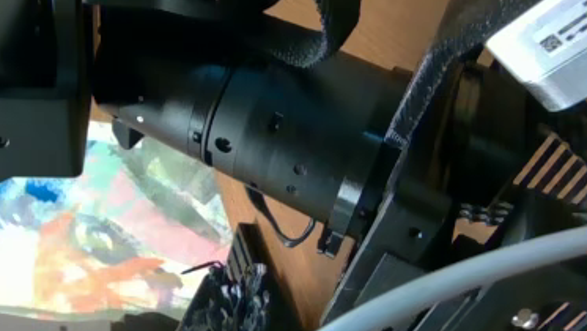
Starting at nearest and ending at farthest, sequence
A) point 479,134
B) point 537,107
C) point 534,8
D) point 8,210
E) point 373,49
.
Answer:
point 534,8 → point 479,134 → point 537,107 → point 373,49 → point 8,210

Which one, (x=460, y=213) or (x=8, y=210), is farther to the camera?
(x=8, y=210)

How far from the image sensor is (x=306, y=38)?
0.505 feet

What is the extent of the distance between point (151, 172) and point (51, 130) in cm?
83.7

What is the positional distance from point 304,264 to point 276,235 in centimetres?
7.2

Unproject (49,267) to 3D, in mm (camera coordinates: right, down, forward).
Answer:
(-492, 206, 990)

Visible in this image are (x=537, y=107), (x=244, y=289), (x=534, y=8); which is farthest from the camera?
(x=537, y=107)

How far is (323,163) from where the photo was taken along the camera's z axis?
6.06 inches

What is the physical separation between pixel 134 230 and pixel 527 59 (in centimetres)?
98.0

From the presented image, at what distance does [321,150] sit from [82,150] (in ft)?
0.249

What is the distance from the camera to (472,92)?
0.525ft

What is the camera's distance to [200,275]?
1110 millimetres

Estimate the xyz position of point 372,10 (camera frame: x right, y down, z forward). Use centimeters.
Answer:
(6.3, -12.6, 41.8)

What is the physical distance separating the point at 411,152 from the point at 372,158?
16mm

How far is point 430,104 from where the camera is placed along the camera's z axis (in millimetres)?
140

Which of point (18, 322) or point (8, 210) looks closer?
point (18, 322)

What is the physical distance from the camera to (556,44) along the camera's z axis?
0.113m

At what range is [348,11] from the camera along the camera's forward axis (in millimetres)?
131

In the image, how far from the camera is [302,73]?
0.159 metres

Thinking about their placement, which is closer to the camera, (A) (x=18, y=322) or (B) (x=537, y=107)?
(B) (x=537, y=107)

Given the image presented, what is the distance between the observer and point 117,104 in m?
0.165

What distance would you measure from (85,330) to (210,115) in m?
0.283

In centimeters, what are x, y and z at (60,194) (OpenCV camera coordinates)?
(-44.2, 5.6, 92.8)
